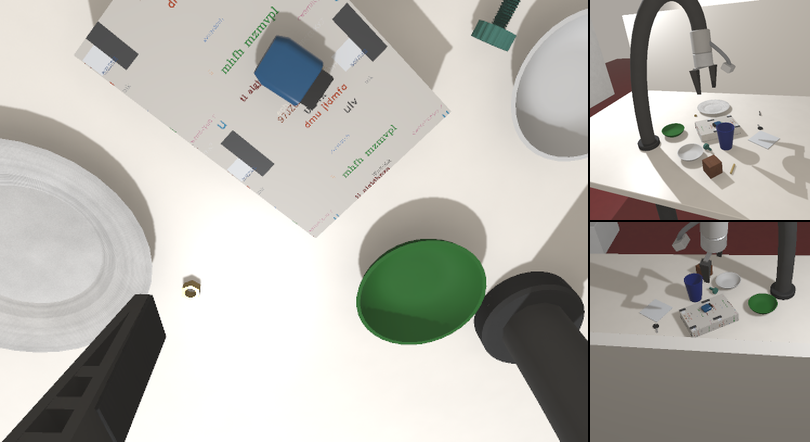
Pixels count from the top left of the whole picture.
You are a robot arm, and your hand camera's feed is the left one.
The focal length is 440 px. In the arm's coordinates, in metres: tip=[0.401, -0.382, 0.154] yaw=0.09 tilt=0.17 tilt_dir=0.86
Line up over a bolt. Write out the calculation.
Bolt: at (503, 16)
Going straight down, the gripper lands at: (322, 117)
Error right in the image: about 0.108 m
Error up in the image: about 0.051 m
Image right, in the arm's axes = (cos(yaw), sin(yaw)) = (cos(0.09), sin(0.09)) = (0.996, 0.090)
Image up, in the arm's axes = (-sin(yaw), cos(yaw)) = (-0.090, 0.996)
Move = error right * image right + error up * image up = 0.108 * (0.996, 0.090) + 0.051 * (-0.090, 0.996) = (0.103, 0.061) m
New position = tip + move = (0.401, -0.382) + (0.103, 0.061) = (0.504, -0.321) m
Length of the move = sqrt(0.103^2 + 0.061^2) = 0.120 m
Already lined up (within 0.02 m)? 0.120 >= 0.02, so no
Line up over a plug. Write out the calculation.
Plug: at (292, 73)
Going straight down, the gripper lands at: (322, 117)
Error right in the image: about -0.016 m
Error up in the image: about 0.029 m
Image right, in the arm's axes = (cos(yaw), sin(yaw)) = (cos(0.09), sin(0.09)) = (0.996, 0.090)
Image up, in the arm's axes = (-sin(yaw), cos(yaw)) = (-0.090, 0.996)
Move = error right * image right + error up * image up = -0.016 * (0.996, 0.090) + 0.029 * (-0.090, 0.996) = (-0.019, 0.027) m
New position = tip + move = (0.401, -0.382) + (-0.019, 0.027) = (0.382, -0.355) m
Length of the move = sqrt((-0.019)^2 + 0.027^2) = 0.033 m
Already lined up (within 0.02 m)? 0.033 >= 0.02, so no
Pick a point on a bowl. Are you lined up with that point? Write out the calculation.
Bowl: at (420, 291)
Going straight down, the gripper lands at: (322, 117)
Error right in the image: about 0.083 m
Error up in the image: about -0.160 m
Image right, in the arm's axes = (cos(yaw), sin(yaw)) = (cos(0.09), sin(0.09)) = (0.996, 0.090)
Image up, in the arm's axes = (-sin(yaw), cos(yaw)) = (-0.090, 0.996)
Move = error right * image right + error up * image up = 0.083 * (0.996, 0.090) + (-0.160) * (-0.090, 0.996) = (0.097, -0.152) m
New position = tip + move = (0.401, -0.382) + (0.097, -0.152) = (0.498, -0.534) m
Length of the move = sqrt(0.097^2 + (-0.152)^2) = 0.180 m
Lined up (within 0.02 m)? 0.180 >= 0.02, so no
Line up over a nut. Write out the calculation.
Nut: at (188, 293)
Going straight down, the gripper lands at: (322, 117)
Error right in the image: about -0.102 m
Error up in the image: about -0.147 m
Image right, in the arm's axes = (cos(yaw), sin(yaw)) = (cos(0.09), sin(0.09)) = (0.996, 0.090)
Image up, in the arm's axes = (-sin(yaw), cos(yaw)) = (-0.090, 0.996)
Move = error right * image right + error up * image up = -0.102 * (0.996, 0.090) + (-0.147) * (-0.090, 0.996) = (-0.088, -0.156) m
New position = tip + move = (0.401, -0.382) + (-0.088, -0.156) = (0.313, -0.538) m
Length of the move = sqrt((-0.088)^2 + (-0.156)^2) = 0.179 m
Already lined up (within 0.02 m)? 0.179 >= 0.02, so no
